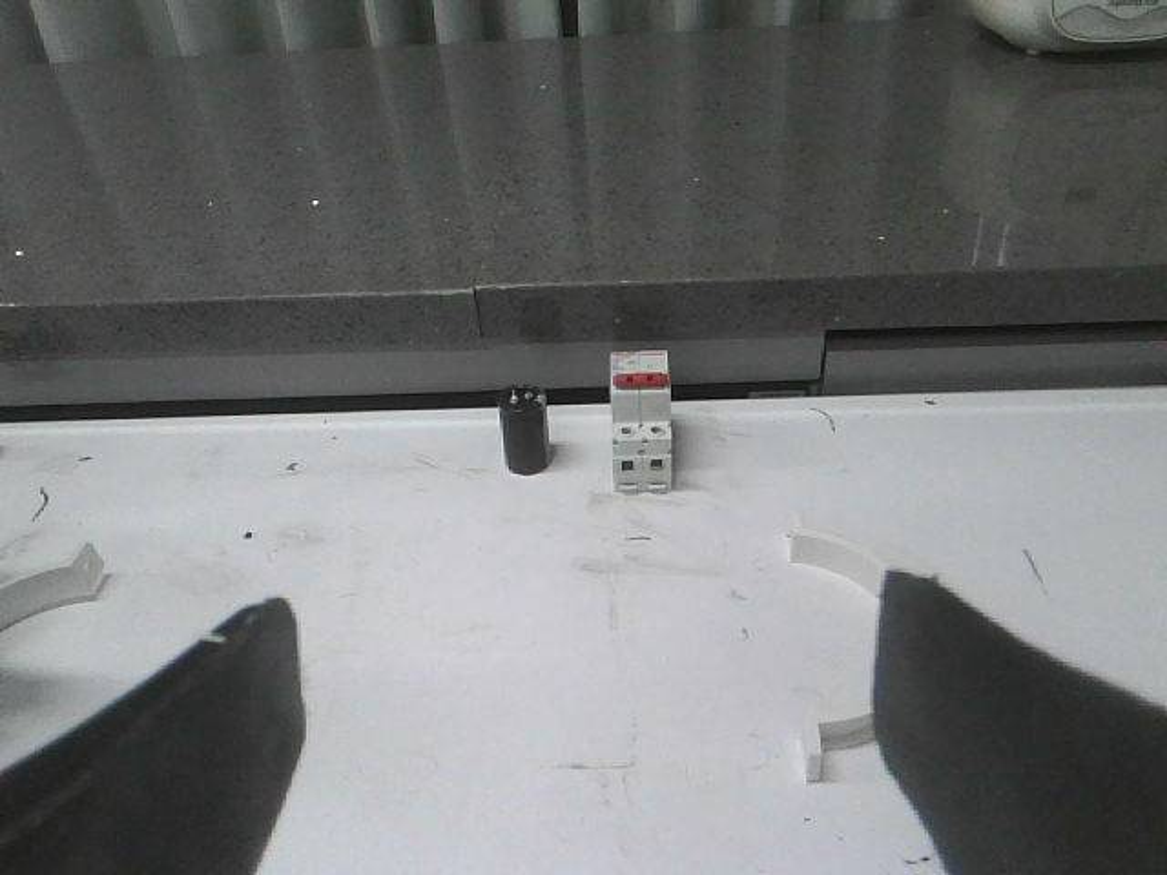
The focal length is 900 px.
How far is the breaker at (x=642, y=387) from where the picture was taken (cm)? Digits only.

51.5

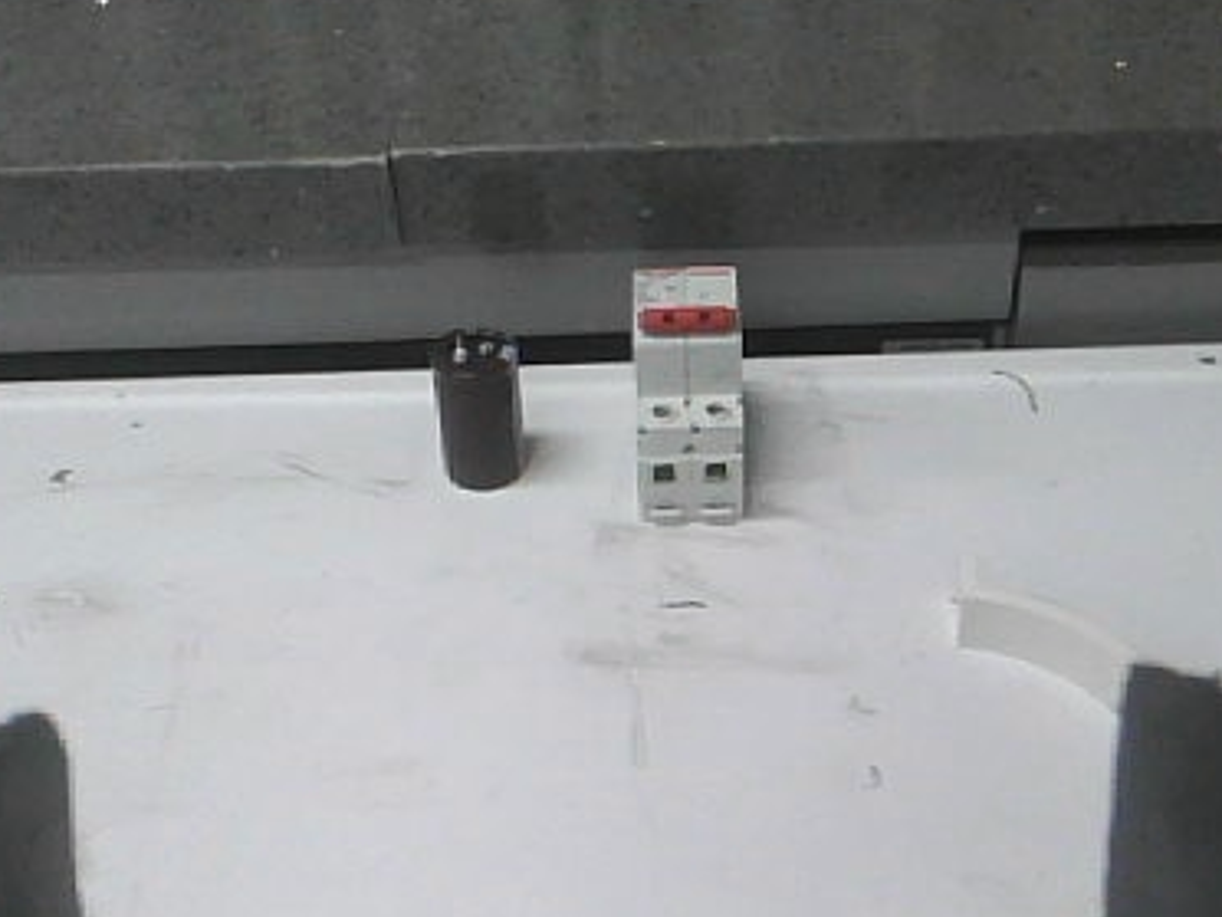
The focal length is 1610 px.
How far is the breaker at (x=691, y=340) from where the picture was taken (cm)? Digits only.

51.6

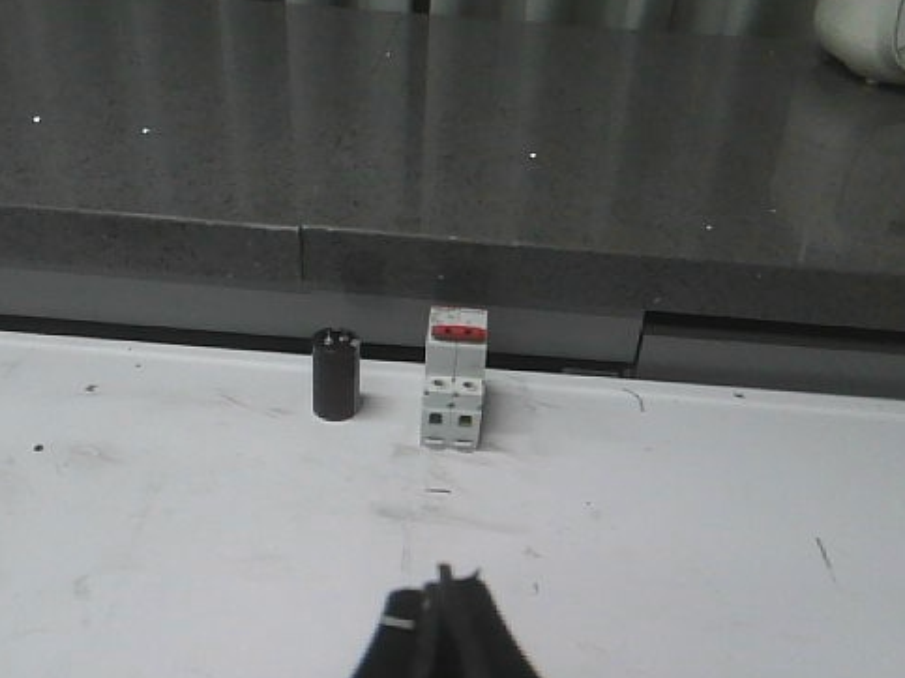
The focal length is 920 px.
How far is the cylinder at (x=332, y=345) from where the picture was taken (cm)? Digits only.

54.8

